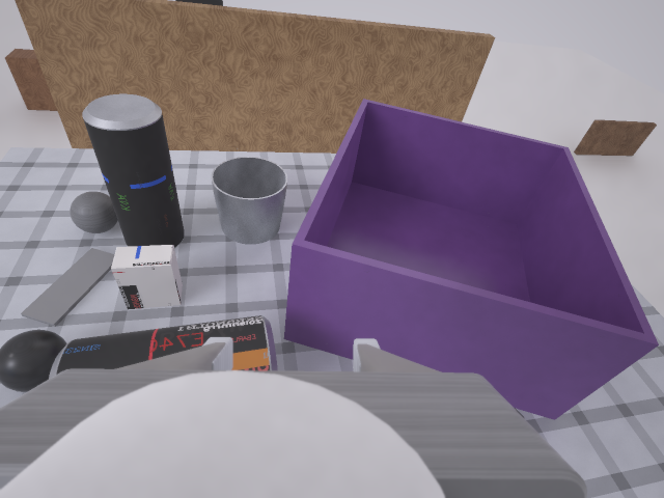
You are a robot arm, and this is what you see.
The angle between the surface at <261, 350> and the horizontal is 13°.
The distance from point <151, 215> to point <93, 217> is 66 millimetres.
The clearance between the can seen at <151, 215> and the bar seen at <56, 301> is 11 millimetres.
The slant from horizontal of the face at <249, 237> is 84°.
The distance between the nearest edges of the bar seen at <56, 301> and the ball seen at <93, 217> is 15 millimetres.
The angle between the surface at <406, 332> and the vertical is 0°.
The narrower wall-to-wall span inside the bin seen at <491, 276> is 209 millimetres.
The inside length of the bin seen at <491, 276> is 234 millimetres.
